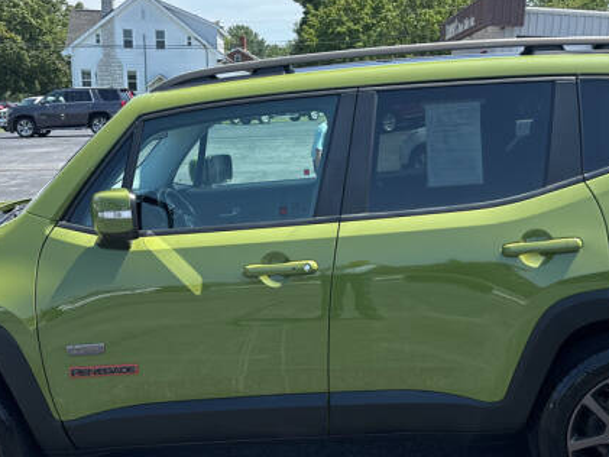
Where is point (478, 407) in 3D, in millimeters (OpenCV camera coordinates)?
(692, 711, 3208)

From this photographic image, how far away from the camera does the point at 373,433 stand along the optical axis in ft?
10.8

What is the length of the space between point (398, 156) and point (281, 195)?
20.1 inches

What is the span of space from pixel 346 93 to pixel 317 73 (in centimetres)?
17

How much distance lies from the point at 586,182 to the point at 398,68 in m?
0.87

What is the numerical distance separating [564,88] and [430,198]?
70cm

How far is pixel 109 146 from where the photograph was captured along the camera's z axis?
3345 mm

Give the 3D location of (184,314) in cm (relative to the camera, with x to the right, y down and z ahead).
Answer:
(-47, 33, 316)

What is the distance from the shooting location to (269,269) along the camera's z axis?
10.2ft

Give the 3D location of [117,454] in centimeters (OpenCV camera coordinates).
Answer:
(-96, 117, 414)

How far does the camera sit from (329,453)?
4.07 meters

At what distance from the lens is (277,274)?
3.12 meters

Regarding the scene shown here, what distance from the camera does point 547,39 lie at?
3.58m

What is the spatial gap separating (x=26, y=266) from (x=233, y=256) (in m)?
0.84

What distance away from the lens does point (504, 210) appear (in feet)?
10.4

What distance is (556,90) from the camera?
329 cm

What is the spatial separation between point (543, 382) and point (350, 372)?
790 millimetres

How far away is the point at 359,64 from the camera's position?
137 inches
